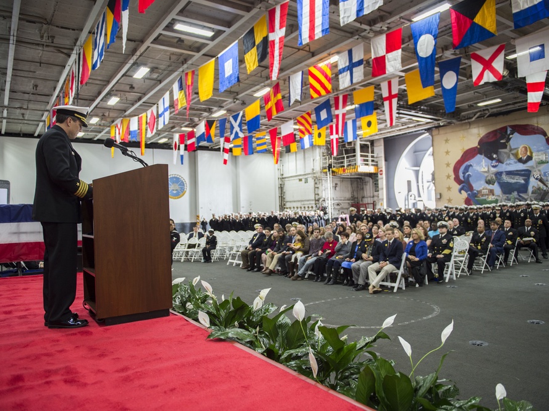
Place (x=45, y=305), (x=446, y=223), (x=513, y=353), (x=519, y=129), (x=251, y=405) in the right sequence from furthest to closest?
(x=519, y=129) → (x=446, y=223) → (x=513, y=353) → (x=45, y=305) → (x=251, y=405)

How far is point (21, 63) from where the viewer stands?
1194 cm

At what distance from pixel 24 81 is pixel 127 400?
15.5 metres

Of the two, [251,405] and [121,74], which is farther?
[121,74]

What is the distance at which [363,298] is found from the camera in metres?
6.51

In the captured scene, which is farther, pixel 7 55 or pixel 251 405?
pixel 7 55

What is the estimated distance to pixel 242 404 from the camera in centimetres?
143

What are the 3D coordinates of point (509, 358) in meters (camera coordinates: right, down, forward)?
(2.15, 1.40, 3.48)

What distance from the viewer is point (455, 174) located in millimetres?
20109

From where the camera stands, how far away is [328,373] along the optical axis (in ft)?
6.18

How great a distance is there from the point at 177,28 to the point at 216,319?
9087 millimetres

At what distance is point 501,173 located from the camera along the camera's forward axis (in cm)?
1831

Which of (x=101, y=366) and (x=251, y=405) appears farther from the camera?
(x=101, y=366)

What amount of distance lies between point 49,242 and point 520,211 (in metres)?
16.2

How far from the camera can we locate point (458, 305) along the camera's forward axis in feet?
18.7

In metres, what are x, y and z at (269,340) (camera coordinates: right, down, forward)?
(-0.03, 0.85, 2.38)

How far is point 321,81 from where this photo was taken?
32.2 feet

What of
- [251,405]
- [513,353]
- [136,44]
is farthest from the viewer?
[136,44]

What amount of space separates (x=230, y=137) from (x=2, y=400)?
1394cm

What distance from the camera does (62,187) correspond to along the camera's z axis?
2.60 m

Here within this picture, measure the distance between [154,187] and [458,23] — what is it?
5.84 m

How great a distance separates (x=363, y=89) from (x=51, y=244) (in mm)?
10364

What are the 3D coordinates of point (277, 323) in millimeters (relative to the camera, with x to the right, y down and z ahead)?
(18, 763, 2453)
